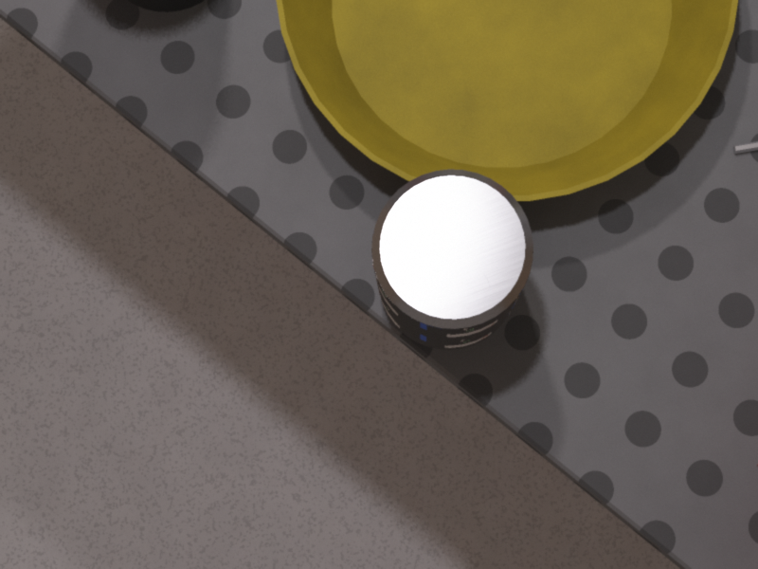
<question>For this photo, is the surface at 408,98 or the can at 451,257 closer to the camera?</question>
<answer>the can at 451,257</answer>
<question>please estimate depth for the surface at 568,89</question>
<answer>approx. 732 millimeters</answer>
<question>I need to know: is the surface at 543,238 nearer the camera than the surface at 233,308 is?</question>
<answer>yes</answer>
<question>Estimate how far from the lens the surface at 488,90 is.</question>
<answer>approx. 733 millimeters</answer>
